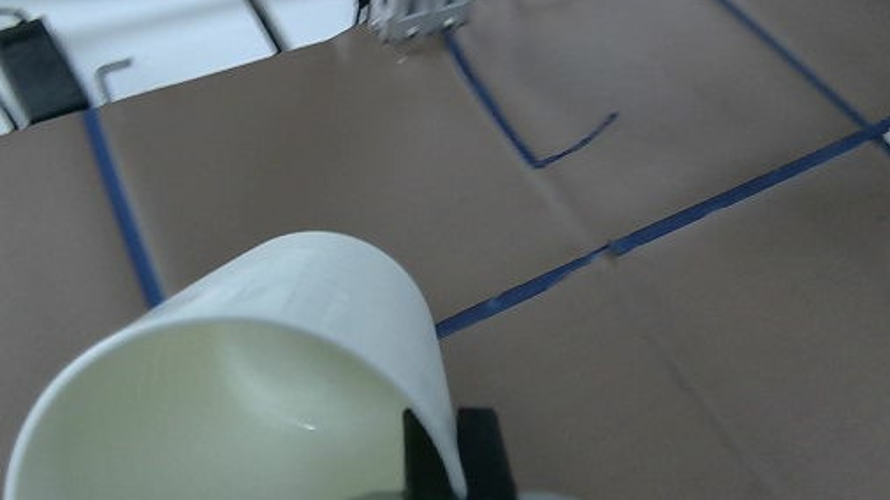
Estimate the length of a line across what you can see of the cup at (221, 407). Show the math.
Real size ≈ 8.2 cm
Endpoints: (16, 446), (441, 367)
Apparent size = √((441 - 16)² + (446 - 367)²) = 432 px
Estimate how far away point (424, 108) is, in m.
0.525
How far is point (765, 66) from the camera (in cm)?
58.1
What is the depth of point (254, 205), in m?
0.469
